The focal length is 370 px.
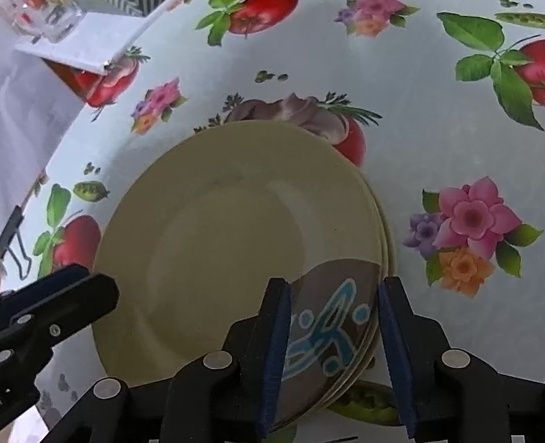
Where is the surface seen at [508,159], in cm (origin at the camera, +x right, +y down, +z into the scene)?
(11.3, -2.9, 15.0)

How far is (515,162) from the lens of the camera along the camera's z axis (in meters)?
0.148

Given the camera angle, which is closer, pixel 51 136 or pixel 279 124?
pixel 279 124

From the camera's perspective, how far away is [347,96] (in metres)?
0.204

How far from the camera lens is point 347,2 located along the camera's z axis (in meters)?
0.244

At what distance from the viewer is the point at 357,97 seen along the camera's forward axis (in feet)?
0.659

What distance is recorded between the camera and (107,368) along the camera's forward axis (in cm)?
15.3

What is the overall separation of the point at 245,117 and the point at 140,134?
0.313 ft

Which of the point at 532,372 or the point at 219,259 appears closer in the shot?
the point at 532,372

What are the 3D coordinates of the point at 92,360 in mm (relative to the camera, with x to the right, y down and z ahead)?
(-115, 88, 202)

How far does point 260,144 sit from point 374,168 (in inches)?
2.27

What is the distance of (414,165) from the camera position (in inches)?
6.69

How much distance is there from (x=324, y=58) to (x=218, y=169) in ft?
0.362

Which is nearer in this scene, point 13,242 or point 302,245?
point 302,245

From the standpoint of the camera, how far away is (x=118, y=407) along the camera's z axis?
0.222 feet

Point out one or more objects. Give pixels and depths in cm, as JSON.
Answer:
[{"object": "counter", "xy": [450, 85], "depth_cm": 18.0}]

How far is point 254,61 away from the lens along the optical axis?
252mm

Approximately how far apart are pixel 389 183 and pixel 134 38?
356 millimetres
